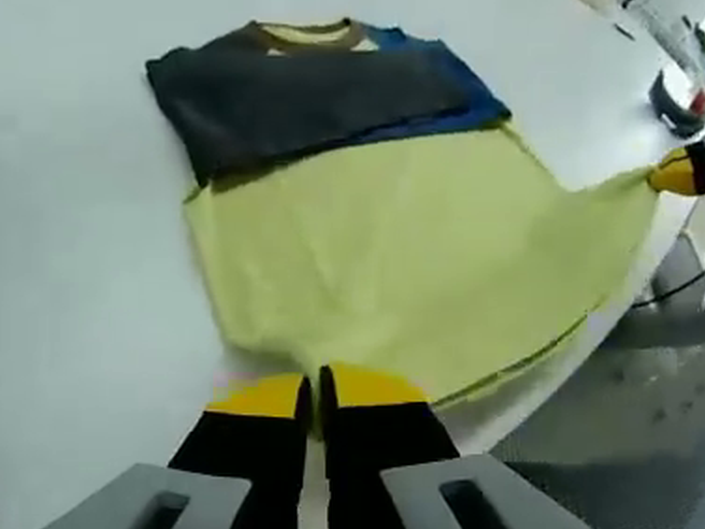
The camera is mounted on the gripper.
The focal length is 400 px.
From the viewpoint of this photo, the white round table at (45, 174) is 224mm away.
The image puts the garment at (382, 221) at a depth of 298mm.
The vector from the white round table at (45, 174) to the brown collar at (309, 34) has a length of 298mm.
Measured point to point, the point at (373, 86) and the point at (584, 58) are 594mm apart.
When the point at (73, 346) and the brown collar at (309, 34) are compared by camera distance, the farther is the brown collar at (309, 34).
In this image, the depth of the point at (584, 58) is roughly 637mm.
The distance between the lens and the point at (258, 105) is 301mm.
